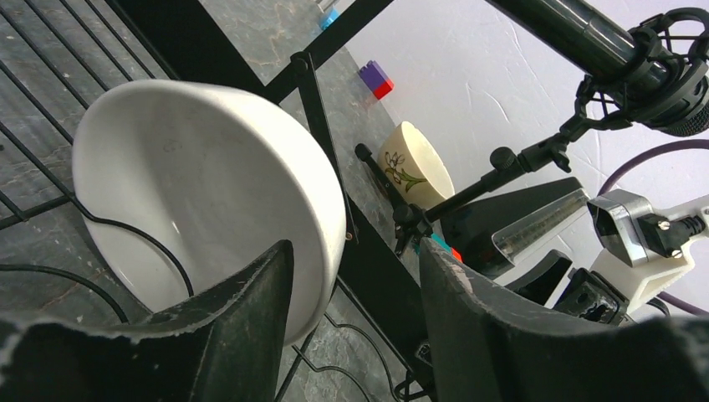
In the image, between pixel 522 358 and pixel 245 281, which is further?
pixel 245 281

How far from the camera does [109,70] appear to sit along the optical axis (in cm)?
21.8

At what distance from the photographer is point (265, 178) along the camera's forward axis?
0.16m

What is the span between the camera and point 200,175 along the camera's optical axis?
0.17 meters

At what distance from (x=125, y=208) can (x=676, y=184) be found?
697 mm

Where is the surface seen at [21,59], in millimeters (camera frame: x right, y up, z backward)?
(-170, 71, -180)

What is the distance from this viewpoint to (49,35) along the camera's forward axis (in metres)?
0.20

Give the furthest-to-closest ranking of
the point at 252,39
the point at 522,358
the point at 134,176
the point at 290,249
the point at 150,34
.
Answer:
the point at 252,39
the point at 150,34
the point at 134,176
the point at 290,249
the point at 522,358

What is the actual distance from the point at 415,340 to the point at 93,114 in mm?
231

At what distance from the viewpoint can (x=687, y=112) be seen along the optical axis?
0.28 m

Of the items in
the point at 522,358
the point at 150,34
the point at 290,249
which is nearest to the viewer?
the point at 522,358

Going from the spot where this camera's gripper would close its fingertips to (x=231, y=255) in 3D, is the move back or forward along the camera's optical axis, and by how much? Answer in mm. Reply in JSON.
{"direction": "forward", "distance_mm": 30}

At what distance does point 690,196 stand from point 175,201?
0.69m

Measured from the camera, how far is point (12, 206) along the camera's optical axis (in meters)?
0.15

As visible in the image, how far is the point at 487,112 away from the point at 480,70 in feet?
0.23

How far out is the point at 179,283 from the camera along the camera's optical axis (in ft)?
0.57

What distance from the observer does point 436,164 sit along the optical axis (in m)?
0.47

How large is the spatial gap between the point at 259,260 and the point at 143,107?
7.7 cm

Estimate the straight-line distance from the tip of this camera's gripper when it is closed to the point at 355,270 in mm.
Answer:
112

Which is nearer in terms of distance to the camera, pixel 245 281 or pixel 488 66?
pixel 245 281

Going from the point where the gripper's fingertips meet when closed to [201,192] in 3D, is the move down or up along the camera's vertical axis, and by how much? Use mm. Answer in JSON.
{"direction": "up", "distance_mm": 23}

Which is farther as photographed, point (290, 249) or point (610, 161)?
point (610, 161)

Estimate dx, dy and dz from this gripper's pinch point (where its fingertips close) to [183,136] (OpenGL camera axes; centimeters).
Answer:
(-7.2, 4.6, -0.2)

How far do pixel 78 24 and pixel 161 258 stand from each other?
0.16 metres

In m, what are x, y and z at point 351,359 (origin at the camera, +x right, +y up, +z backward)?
(-0.006, -0.113, -0.260)

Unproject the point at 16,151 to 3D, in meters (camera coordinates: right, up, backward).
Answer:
(-0.152, 0.022, -0.158)

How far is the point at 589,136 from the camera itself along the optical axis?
0.57m
